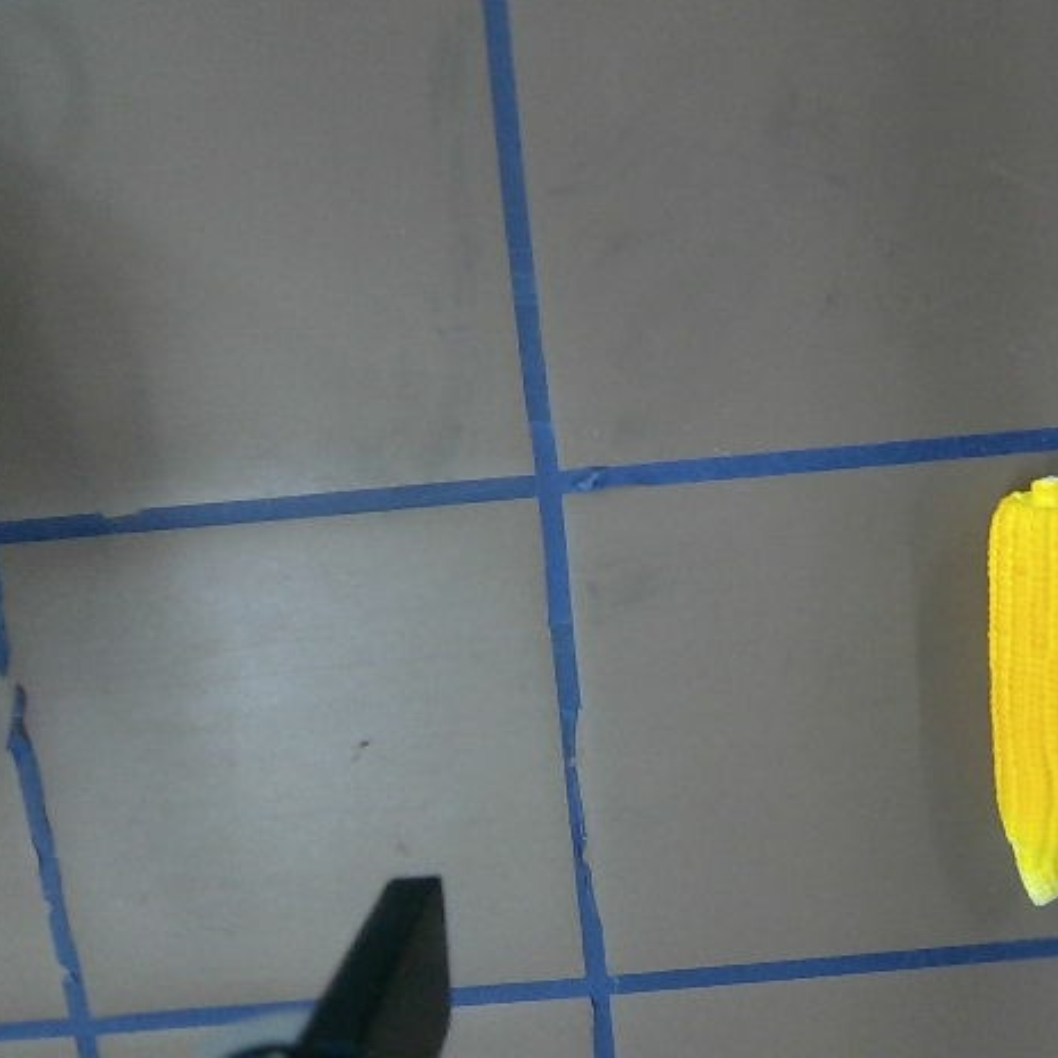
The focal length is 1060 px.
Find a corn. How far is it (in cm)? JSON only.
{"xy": [1054, 533], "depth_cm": 41.0}
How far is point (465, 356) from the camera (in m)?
0.439
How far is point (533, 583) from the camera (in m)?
0.457
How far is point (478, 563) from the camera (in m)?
0.455
